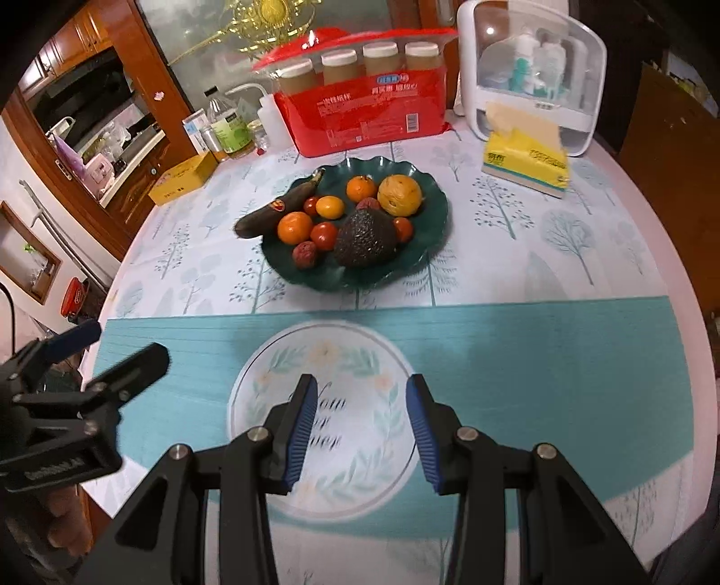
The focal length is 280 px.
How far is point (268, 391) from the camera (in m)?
0.265
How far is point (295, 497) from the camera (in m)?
0.210
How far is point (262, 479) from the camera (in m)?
0.062
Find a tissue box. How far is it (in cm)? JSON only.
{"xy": [188, 175], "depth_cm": 48.2}
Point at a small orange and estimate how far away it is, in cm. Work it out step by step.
Location: (296, 226)
Edge pixels: (278, 236), (312, 219)
Apparent size = sqrt((312 - 278)**2 + (236 - 219)**2) = 38 px
Physical size ~ 4.7 cm
Depth = focal length * physical size / apparent size = 280 * 4.7 / 38 = 34.6 cm
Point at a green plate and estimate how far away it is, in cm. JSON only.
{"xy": [428, 222], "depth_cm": 30.8}
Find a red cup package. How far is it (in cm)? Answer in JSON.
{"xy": [346, 92], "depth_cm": 32.9}
